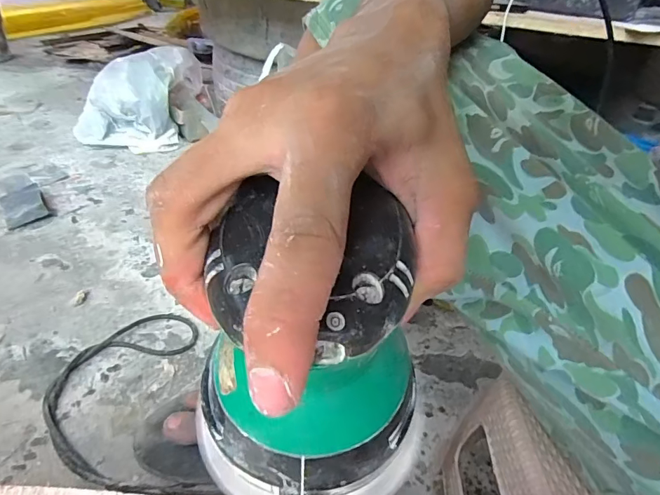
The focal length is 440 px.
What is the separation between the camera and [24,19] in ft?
5.916

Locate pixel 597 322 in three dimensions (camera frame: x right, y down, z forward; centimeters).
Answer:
(13.1, 3.7, 21.6)

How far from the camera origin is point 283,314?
0.361 ft

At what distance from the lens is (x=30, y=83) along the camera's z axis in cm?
131.9

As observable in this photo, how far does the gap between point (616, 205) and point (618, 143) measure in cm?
4.0

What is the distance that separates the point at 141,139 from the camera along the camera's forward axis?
1.053m

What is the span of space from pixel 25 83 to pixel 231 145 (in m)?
1.558

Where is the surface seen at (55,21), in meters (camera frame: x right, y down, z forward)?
(-1.191, -0.984, 1.857)

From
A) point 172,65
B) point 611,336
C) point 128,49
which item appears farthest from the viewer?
point 128,49

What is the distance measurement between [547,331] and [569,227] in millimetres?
60

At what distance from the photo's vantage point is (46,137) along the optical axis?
105.6 cm

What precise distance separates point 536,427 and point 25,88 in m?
1.555

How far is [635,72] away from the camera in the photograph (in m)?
1.124

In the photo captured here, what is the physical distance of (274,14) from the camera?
3.119 feet

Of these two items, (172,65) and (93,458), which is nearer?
(93,458)

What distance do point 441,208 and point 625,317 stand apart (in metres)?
0.118

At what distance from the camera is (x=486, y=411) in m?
0.420

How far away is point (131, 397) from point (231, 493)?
38.0 centimetres

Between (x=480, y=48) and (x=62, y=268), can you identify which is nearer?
(x=480, y=48)

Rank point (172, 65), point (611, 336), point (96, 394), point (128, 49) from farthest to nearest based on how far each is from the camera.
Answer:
1. point (128, 49)
2. point (172, 65)
3. point (96, 394)
4. point (611, 336)

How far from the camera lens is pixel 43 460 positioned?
1.546 feet

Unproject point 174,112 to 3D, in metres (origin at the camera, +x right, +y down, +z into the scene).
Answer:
(-0.378, -0.331, 1.053)

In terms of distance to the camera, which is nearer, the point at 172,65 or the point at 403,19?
the point at 403,19
